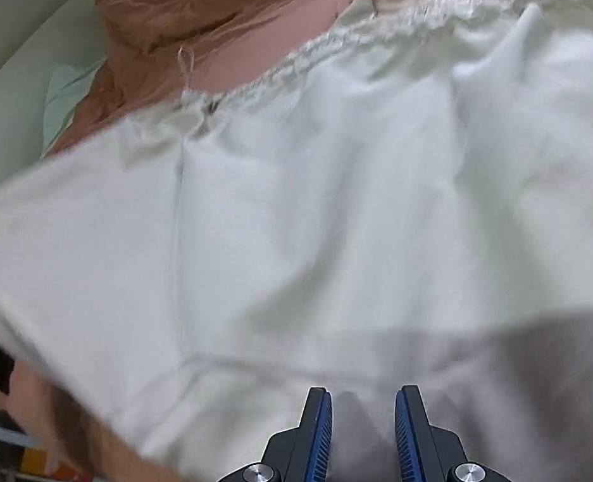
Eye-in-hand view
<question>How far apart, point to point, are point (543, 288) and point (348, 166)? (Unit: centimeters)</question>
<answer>13.4 cm.</answer>
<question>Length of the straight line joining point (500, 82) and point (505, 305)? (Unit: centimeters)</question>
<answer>15.3 cm.</answer>
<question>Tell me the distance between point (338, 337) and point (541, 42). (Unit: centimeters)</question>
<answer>23.9 cm.</answer>
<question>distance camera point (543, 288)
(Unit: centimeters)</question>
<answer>12.2 cm.</answer>
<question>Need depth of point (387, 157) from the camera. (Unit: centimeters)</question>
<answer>21.2 cm.</answer>
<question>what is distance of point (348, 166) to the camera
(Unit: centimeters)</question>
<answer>22.6 cm.</answer>
